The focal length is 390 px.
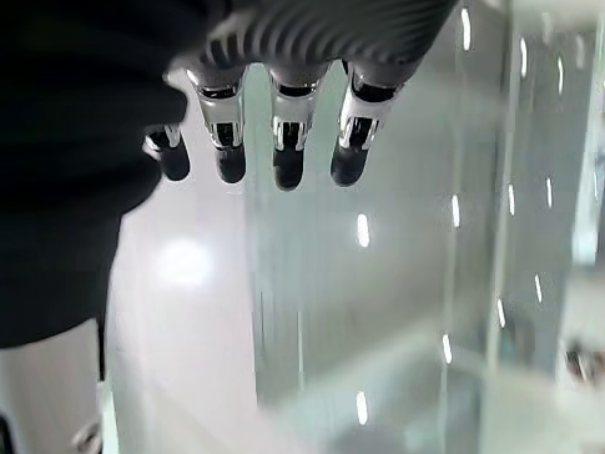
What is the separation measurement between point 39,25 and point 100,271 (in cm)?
3.7

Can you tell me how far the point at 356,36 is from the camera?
9.7 centimetres

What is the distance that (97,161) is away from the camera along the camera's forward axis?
0.058 metres

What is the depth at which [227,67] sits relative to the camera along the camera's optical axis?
0.346 feet

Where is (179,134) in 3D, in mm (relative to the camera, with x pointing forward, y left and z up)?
(158, 50, 37)

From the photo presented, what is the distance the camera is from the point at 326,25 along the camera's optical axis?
90mm

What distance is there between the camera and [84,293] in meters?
0.062

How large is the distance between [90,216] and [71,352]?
0.025m

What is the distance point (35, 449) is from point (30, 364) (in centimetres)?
2.0

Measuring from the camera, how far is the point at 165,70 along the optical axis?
6.7cm

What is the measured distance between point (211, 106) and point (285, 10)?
67 millimetres

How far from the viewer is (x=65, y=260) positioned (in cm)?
5.7

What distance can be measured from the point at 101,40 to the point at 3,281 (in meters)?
0.036

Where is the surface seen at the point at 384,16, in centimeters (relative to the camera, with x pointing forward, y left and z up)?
(9.0, -1.6, 4.3)

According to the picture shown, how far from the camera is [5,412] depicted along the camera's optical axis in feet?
0.194

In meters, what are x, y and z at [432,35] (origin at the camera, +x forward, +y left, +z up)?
(0.101, -0.029, 0.044)

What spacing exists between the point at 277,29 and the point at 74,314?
0.229ft

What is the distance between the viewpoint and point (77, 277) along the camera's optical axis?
0.060m
